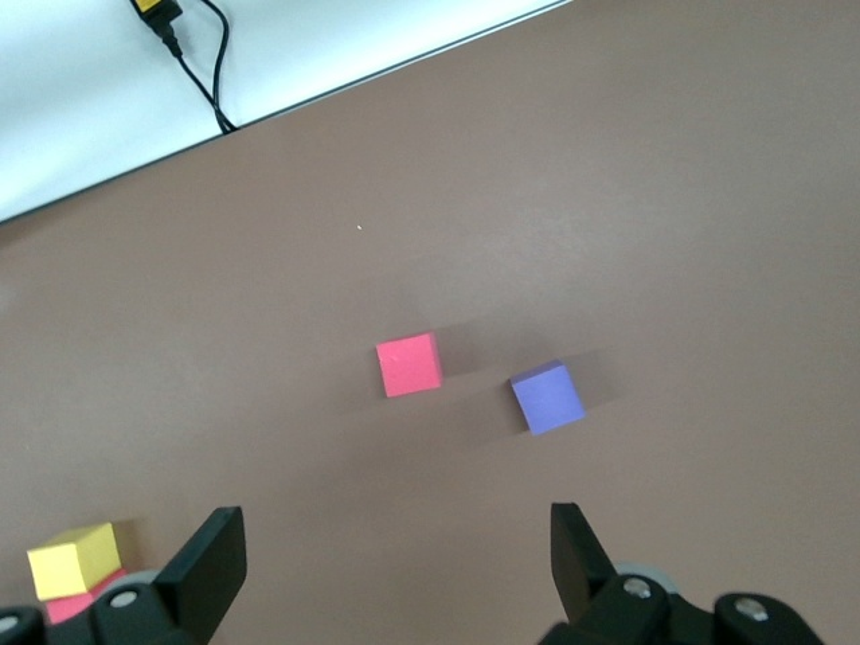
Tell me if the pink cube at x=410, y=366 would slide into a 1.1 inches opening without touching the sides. No.
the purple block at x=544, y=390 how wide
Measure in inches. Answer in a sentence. That'd be about 2.3 inches.
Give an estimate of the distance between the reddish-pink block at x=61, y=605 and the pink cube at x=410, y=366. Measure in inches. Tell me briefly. Best guess: 20.6 inches.
